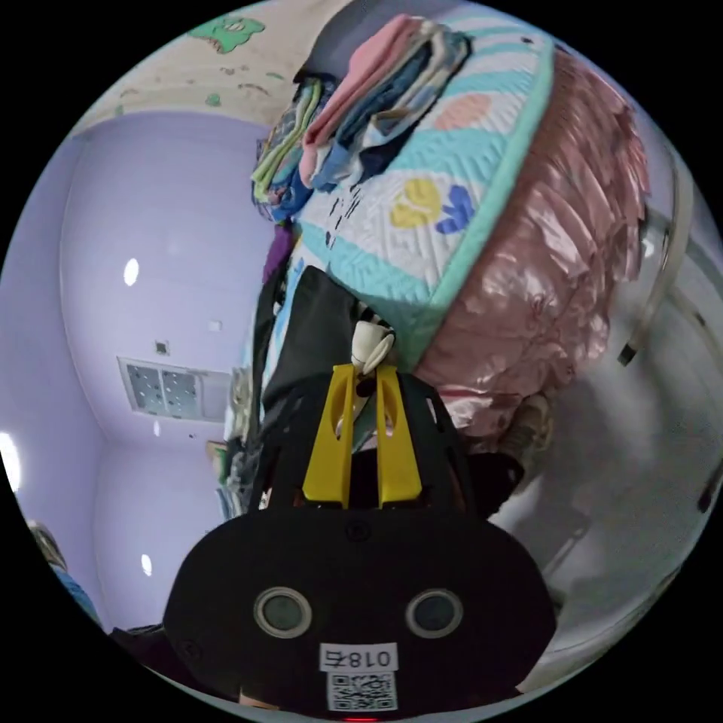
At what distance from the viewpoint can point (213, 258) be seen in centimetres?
129.4

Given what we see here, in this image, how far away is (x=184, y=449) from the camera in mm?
2489

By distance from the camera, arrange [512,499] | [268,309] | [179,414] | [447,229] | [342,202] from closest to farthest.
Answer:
[447,229] → [342,202] → [512,499] → [268,309] → [179,414]

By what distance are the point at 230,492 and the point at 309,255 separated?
1.236 meters

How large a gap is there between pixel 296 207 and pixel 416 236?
751 mm

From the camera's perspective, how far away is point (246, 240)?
1322 mm

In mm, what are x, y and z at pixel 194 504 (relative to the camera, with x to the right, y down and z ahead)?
(-2386, 1906, 2034)

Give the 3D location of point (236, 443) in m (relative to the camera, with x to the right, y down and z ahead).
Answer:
(-0.765, 0.448, 1.095)

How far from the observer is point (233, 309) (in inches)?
64.12

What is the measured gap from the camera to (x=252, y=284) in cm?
156.3

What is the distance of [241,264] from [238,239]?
0.205 meters

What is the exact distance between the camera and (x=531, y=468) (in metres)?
0.432

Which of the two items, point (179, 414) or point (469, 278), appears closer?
point (469, 278)

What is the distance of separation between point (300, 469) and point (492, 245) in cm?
19.7

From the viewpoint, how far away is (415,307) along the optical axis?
173mm

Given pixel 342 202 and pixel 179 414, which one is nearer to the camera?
pixel 342 202

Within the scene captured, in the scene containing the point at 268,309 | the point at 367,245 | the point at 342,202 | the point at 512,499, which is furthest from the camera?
the point at 268,309

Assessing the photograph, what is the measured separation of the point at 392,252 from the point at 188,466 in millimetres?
3872

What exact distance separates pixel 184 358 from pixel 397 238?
239.8 cm

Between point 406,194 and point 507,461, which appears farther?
point 507,461

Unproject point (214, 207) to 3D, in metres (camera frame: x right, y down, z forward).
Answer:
(-1.100, -1.175, 1.050)

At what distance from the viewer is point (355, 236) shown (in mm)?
218

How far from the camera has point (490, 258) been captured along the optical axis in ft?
0.474
